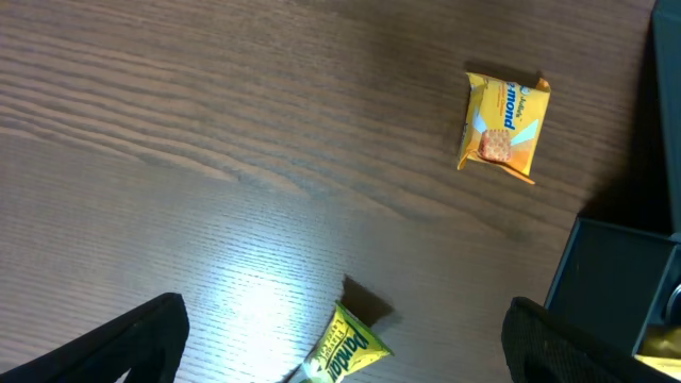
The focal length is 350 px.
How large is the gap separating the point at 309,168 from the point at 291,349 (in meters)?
0.150

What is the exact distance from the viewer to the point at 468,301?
283 millimetres

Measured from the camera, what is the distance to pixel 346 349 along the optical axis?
0.820 feet

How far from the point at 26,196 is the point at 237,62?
0.660 feet

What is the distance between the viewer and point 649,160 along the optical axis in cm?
27.2

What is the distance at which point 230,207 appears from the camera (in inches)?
10.81

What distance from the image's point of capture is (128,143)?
269 millimetres

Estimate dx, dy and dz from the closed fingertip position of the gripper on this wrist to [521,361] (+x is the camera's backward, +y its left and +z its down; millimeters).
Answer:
(10, -46, 8)

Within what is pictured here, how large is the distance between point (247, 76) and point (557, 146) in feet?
0.815

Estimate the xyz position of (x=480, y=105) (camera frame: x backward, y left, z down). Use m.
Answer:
(-0.242, -0.097, -0.061)

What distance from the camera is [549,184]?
0.898ft

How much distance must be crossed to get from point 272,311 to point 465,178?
0.619 feet

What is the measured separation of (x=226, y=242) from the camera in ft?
0.909

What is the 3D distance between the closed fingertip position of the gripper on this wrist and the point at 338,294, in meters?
0.193

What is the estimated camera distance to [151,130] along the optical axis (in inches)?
10.58

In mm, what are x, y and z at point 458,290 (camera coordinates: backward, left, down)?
(-282, -94, 81)

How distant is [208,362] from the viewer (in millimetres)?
286

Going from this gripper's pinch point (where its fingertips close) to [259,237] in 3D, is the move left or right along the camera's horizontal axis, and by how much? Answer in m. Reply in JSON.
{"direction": "left", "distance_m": 0.066}

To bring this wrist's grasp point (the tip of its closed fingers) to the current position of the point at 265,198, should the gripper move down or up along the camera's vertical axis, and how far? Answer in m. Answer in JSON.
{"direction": "up", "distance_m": 0.029}

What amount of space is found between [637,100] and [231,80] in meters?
0.317

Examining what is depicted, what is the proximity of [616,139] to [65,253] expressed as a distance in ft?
1.481

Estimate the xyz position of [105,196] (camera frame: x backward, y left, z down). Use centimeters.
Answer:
(-27.3, 18.9, 0.3)
